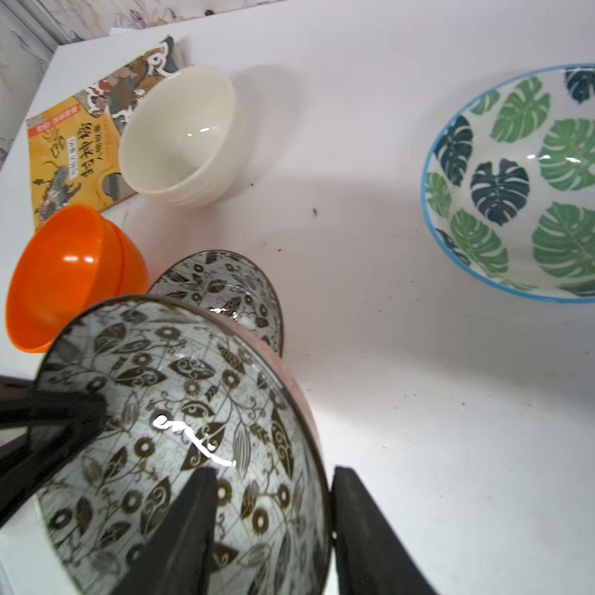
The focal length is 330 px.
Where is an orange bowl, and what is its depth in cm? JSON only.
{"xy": [80, 265], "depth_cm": 30.4}
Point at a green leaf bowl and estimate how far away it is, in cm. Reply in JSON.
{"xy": [582, 170], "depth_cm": 19.6}
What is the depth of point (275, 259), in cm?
27.5
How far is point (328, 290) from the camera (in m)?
0.25
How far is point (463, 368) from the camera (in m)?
0.20
